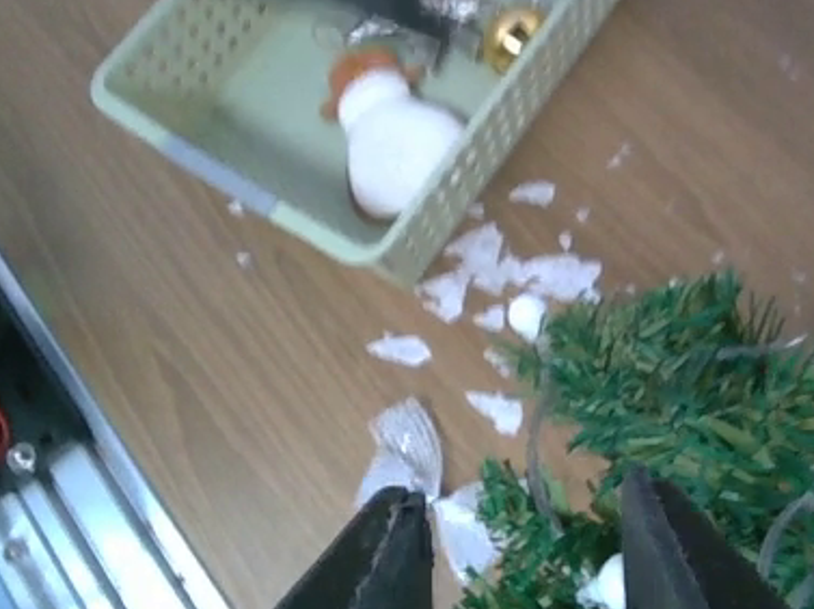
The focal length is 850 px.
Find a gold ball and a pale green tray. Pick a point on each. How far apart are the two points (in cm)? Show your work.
Gold ball: pixel (510, 31), depth ≈ 50.0 cm
Pale green tray: pixel (219, 78), depth ≈ 54.3 cm
Gap across the image ≈ 18.9 cm
Depth gap = 54.3 - 50.0 = 4.3 cm
Distance = √(gap across the image² + depth gap²) = √(18.9² + 4.3²) = 19.4 cm
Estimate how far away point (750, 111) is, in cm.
50.9
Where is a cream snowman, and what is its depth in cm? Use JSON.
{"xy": [400, 137], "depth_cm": 49.5}
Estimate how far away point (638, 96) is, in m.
0.52
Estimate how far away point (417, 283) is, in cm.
48.9
